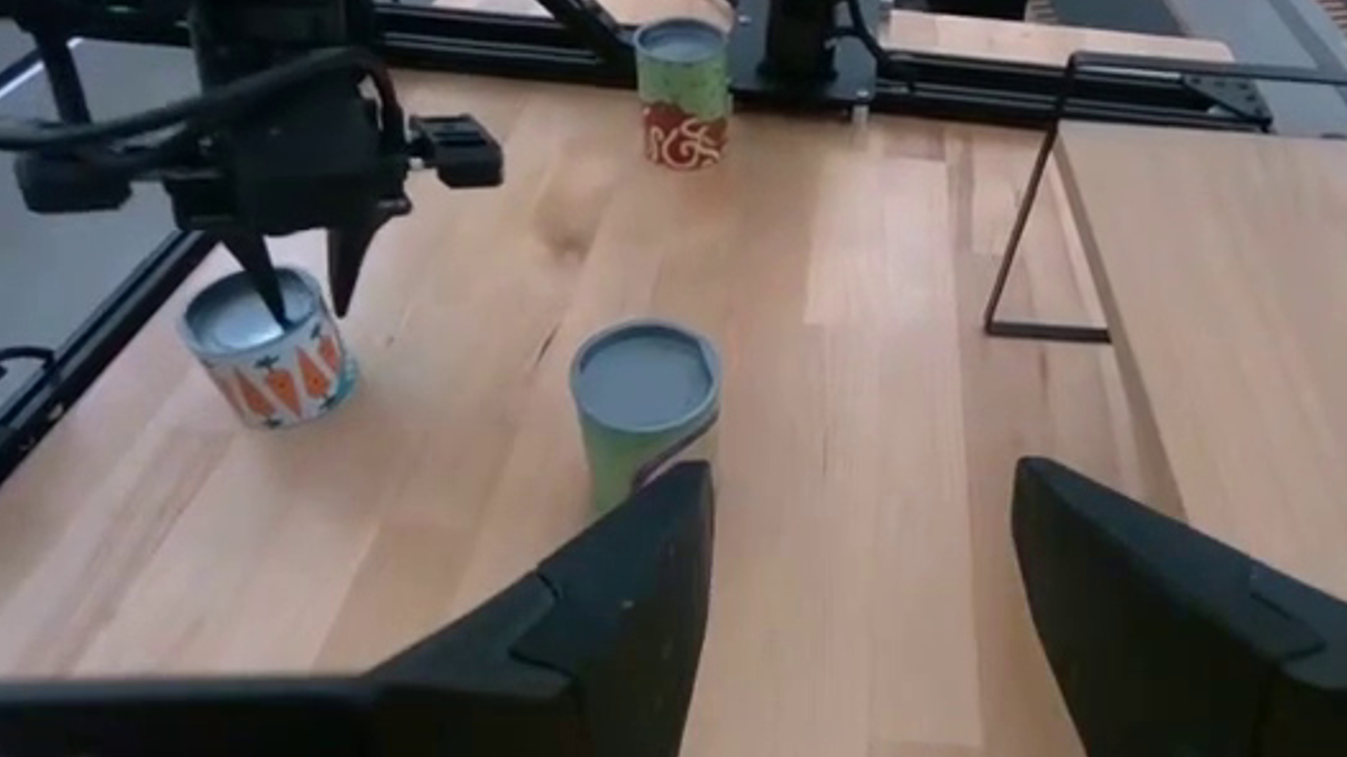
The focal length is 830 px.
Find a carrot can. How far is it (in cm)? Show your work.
Position in the image: (279, 364)
Opposite edges: (232, 275), (304, 419)
Span in the image = √((304 − 232)² + (419 − 275)²) = 161 px
Real span ≈ 8.1 cm
Depth = focal length × real span / span in the image = 830 × 8.1 / 161 = 41.8 cm
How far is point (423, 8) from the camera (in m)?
0.694
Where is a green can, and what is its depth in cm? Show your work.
Position in the image: (642, 364)
Opposite edges: (582, 422), (715, 400)
Span in the image = √((715 − 582)² + (422 − 400)²) = 135 px
Real span ≈ 5.6 cm
Depth = focal length × real span / span in the image = 830 × 5.6 / 135 = 34.4 cm
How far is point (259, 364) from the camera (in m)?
0.393
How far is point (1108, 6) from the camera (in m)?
2.917
